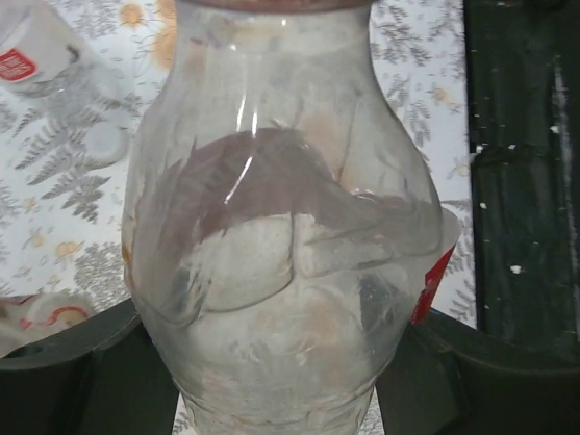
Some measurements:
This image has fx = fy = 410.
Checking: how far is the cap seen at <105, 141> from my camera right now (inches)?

Looks like 13 inches.

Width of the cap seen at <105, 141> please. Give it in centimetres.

I'd put it at 4 centimetres.

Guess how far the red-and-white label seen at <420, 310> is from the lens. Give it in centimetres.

Approximately 10 centimetres.

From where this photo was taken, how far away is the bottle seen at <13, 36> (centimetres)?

24 centimetres.

